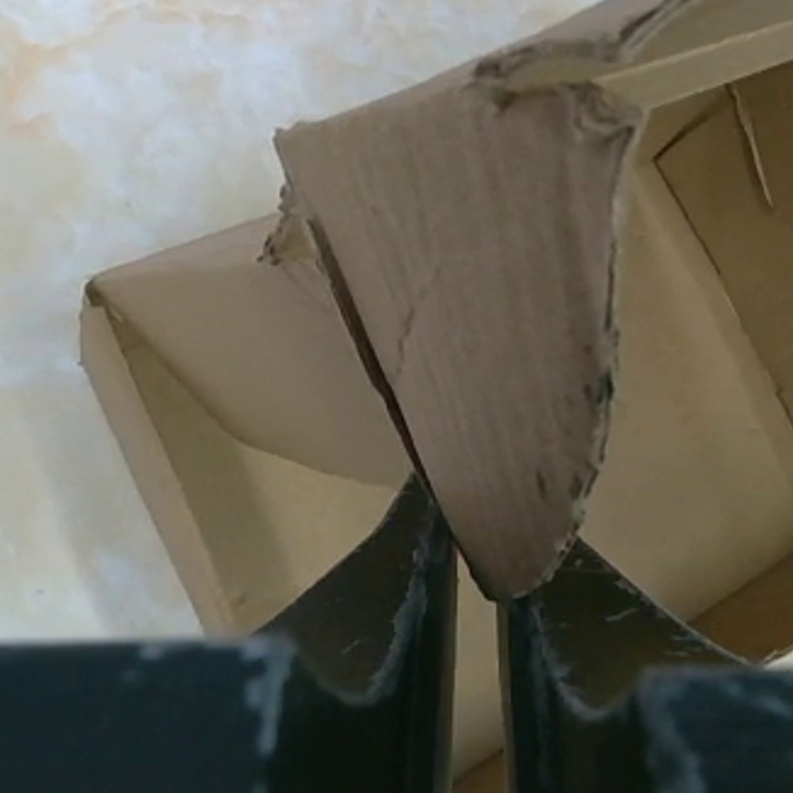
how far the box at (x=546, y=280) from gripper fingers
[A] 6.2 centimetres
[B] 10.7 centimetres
A
